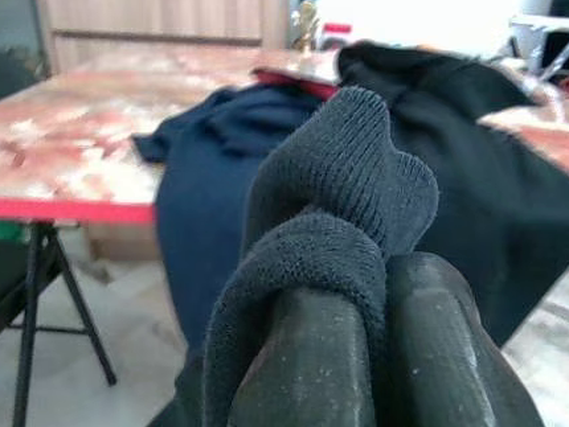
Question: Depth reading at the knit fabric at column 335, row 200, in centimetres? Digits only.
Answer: 8.7

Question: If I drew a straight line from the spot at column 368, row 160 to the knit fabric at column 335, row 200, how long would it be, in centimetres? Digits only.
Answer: 1.0

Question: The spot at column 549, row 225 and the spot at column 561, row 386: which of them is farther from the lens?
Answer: spot at column 561, row 386

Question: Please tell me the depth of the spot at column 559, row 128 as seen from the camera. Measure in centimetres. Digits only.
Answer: 66.6

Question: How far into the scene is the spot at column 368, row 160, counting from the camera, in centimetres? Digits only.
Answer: 9.1

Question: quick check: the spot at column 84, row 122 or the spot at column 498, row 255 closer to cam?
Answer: spot at column 498, row 255

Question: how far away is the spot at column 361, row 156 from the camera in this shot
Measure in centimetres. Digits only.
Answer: 9.1

